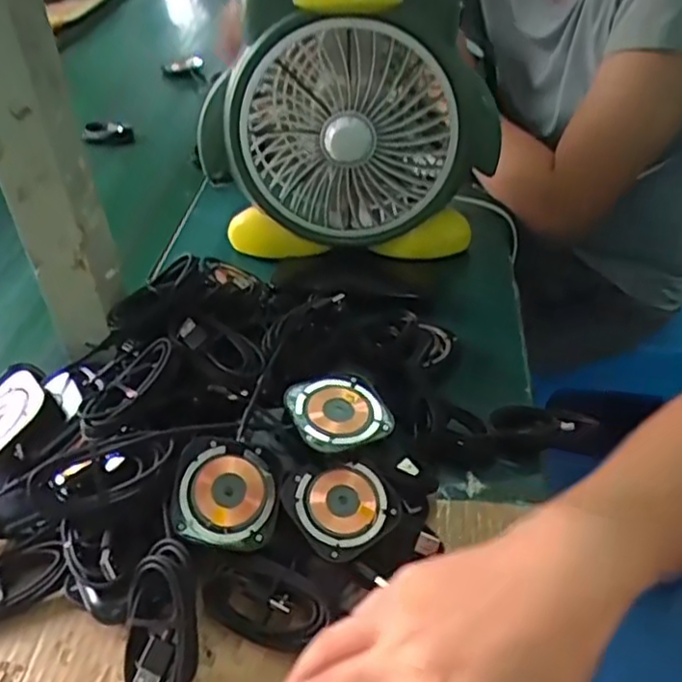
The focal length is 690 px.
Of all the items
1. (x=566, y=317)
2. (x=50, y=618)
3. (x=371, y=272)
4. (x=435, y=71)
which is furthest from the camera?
(x=566, y=317)

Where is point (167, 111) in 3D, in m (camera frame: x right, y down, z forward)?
(-0.286, -0.378, 1.142)

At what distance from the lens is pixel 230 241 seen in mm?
683

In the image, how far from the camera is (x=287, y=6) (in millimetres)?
550

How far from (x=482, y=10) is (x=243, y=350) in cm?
81.7

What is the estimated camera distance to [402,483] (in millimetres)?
436

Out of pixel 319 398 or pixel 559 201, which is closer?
pixel 319 398

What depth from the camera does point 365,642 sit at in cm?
31.1

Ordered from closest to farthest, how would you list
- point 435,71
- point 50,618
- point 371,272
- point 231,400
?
point 50,618, point 231,400, point 435,71, point 371,272

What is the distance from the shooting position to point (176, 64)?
3.761 feet

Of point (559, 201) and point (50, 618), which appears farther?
point (559, 201)

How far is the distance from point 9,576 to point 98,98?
1.02 m

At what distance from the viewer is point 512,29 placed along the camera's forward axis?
3.223 feet

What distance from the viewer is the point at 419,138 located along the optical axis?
2.036 ft

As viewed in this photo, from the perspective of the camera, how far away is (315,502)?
1.364ft

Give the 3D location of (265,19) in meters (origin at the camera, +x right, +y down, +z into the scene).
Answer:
(-0.061, -0.259, 0.559)

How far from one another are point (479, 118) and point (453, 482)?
36.1cm

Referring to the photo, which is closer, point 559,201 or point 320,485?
point 320,485

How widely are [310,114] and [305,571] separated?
399 millimetres

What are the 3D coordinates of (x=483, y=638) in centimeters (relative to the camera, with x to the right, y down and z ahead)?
(5.7, 12.0, 28.0)

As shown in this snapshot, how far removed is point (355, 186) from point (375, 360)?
21.1cm

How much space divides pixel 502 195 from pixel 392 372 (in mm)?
367

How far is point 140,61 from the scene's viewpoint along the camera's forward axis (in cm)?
119.6
